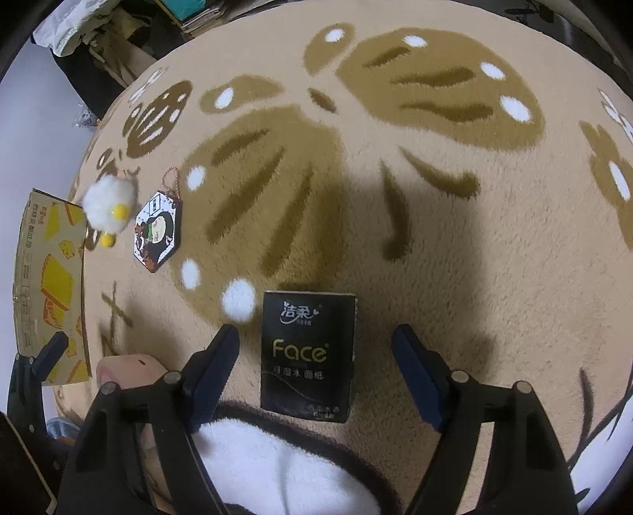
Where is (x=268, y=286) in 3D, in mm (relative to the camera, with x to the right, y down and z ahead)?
(-28, 14, 141)

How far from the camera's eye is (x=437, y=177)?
119 millimetres

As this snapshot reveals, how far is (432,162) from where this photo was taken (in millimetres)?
121

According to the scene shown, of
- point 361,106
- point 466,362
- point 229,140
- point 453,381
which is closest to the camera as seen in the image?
point 453,381

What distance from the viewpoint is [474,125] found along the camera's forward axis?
11.5 centimetres

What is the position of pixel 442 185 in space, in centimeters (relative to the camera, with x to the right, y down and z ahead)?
(7.0, -4.3, 11.8)

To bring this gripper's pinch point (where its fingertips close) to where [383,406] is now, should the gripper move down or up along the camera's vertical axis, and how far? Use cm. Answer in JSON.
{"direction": "down", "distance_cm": 4.1}

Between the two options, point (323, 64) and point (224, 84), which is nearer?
point (323, 64)

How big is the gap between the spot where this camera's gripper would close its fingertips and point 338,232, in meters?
0.054

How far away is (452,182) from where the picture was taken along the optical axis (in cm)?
11.6

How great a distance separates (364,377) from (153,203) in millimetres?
211

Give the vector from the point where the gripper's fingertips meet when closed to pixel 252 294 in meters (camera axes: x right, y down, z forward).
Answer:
(-0.040, -0.017, 0.014)

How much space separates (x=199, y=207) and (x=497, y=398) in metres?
0.201

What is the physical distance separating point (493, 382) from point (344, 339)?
91 millimetres

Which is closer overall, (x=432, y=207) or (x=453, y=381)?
(x=453, y=381)

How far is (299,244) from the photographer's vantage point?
138 mm

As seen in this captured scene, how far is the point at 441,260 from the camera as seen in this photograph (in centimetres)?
11.4

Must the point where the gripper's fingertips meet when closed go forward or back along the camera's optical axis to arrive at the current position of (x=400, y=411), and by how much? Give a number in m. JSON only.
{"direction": "back", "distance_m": 0.020}

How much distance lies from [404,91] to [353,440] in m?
0.226

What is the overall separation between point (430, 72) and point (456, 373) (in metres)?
0.195

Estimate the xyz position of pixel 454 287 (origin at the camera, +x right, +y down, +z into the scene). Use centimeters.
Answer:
(7.1, 1.3, 11.0)

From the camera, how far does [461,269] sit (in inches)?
4.34

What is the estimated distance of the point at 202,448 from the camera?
0.139 metres

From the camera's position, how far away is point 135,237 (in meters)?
0.178

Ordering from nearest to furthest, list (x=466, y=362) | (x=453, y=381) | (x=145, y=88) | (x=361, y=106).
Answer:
(x=453, y=381)
(x=466, y=362)
(x=361, y=106)
(x=145, y=88)

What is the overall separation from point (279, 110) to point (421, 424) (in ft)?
0.744

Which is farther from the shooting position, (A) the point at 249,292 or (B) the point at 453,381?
(A) the point at 249,292
